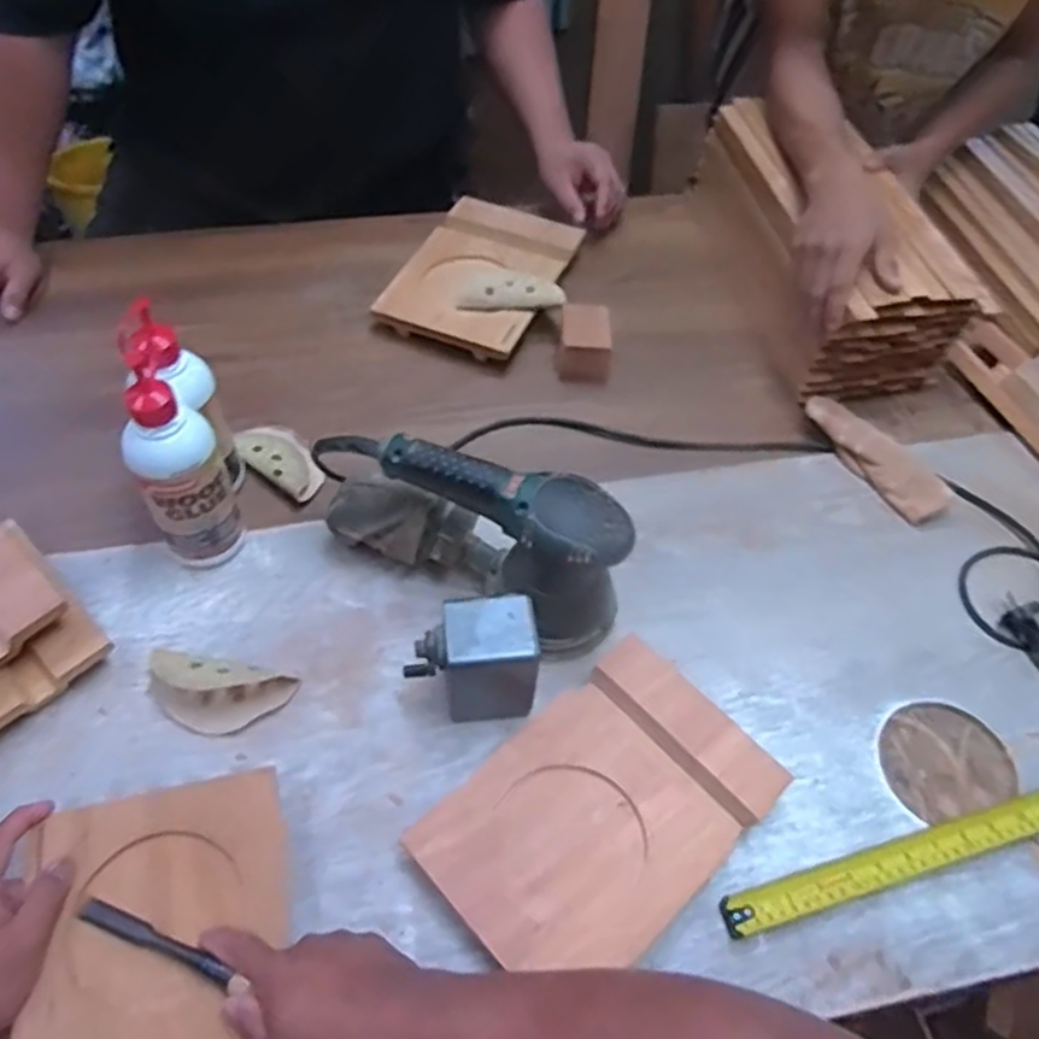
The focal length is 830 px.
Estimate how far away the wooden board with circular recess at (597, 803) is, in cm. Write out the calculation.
Edge pixels: (480, 943), (729, 716)
Real span ≈ 25.5 cm
Apparent span = √((729 - 480)² + (943 - 716)²) = 337 px
Depth = focal length · real span / apparent span = 830 · 25.5 / 337 = 62.8 cm
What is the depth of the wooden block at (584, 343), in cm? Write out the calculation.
Edge pixels: (584, 303), (584, 381)
Real span ≈ 8.6 cm
Apparent span = 381 - 303 = 78 px
Depth = focal length · real span / apparent span = 830 · 8.6 / 78 = 91.5 cm
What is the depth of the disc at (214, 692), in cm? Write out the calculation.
Edge pixels: (148, 664), (297, 690)
Real span ≈ 12.3 cm
Apparent span = √((297 - 148)² + (690 - 664)²) = 151 px
Depth = focal length · real span / apparent span = 830 · 12.3 / 151 = 67.6 cm
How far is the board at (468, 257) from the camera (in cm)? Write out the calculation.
Edge pixels: (371, 315), (584, 231)
Real span ≈ 27.2 cm
Apparent span = √((584 - 371)² + (315 - 231)²) = 229 px
Depth = focal length · real span / apparent span = 830 · 27.2 / 229 = 98.6 cm
